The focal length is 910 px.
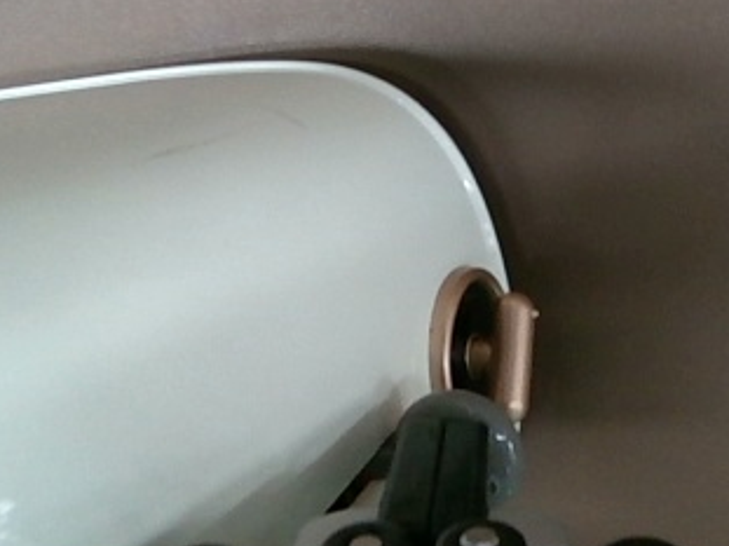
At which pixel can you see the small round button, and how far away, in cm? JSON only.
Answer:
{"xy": [505, 347], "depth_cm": 19.7}

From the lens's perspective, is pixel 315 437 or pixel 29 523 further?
pixel 315 437

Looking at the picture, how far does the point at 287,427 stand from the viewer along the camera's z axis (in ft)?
0.484

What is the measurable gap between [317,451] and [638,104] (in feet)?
0.364

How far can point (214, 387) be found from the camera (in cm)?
13.8

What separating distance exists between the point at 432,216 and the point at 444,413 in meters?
0.057

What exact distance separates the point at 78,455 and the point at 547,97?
0.138 m

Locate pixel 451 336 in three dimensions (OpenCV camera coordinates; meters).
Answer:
(0.018, 0.013, 0.189)

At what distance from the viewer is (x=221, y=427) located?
0.137 m

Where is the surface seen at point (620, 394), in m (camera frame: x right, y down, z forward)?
(0.067, 0.032, 0.235)

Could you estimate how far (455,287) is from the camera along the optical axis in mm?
193

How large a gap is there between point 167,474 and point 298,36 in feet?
0.468

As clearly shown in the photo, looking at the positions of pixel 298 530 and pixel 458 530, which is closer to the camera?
pixel 458 530

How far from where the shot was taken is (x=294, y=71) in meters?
0.219

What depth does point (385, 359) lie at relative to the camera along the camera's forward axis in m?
0.173

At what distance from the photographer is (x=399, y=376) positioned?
0.581 feet

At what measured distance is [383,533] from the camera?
12.2 cm

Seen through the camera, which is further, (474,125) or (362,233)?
(474,125)
